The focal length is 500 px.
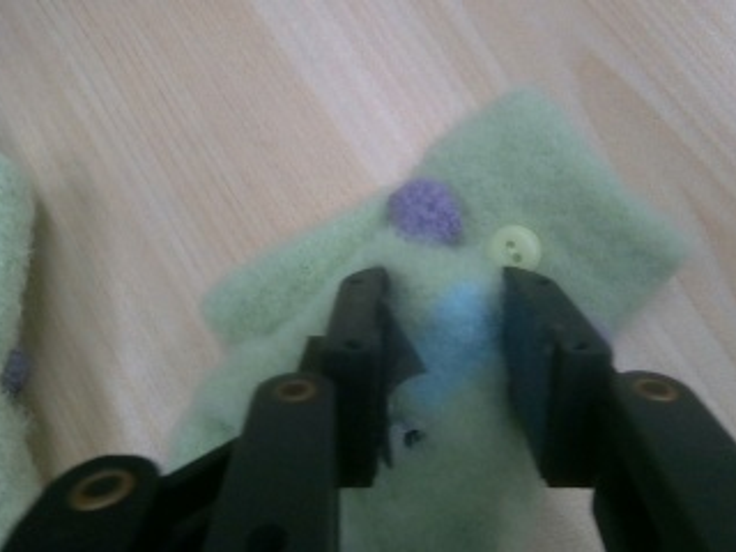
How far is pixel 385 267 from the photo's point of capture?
0.313ft

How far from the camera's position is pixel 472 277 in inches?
3.68

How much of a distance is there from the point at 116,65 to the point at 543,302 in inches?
5.10

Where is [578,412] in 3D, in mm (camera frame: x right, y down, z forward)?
(30, 20, 69)

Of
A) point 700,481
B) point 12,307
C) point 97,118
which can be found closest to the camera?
point 700,481

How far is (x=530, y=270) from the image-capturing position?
99 millimetres

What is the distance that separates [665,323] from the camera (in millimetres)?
116

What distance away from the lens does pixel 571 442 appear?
0.232 ft

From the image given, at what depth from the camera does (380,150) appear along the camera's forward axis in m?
0.129

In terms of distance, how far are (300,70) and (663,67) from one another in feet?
0.319

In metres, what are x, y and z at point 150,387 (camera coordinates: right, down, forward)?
(-0.052, 0.027, 0.122)

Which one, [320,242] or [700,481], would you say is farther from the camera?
[320,242]

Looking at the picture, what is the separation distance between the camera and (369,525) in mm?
89

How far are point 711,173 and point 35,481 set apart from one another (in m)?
0.164

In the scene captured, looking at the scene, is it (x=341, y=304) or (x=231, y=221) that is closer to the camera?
(x=341, y=304)

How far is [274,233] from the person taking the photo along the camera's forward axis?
12.7cm

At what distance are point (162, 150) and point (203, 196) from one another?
0.057ft
